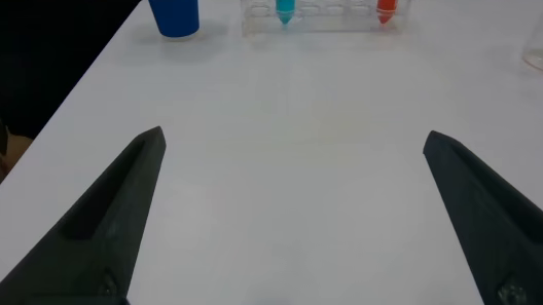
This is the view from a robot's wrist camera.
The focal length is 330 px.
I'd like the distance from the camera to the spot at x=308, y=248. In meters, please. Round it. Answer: The camera sees the spot at x=308, y=248 at a depth of 0.25 meters.
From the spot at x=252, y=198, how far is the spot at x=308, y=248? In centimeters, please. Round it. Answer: The spot at x=252, y=198 and the spot at x=308, y=248 sit about 6 centimeters from each other.
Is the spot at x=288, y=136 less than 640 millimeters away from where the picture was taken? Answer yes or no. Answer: Yes.
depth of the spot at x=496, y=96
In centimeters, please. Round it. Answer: The camera sees the spot at x=496, y=96 at a depth of 38 centimeters.
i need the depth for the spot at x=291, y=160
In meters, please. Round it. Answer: The depth of the spot at x=291, y=160 is 0.31 meters.
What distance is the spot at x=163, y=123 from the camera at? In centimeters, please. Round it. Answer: The distance from the camera to the spot at x=163, y=123 is 35 centimeters.
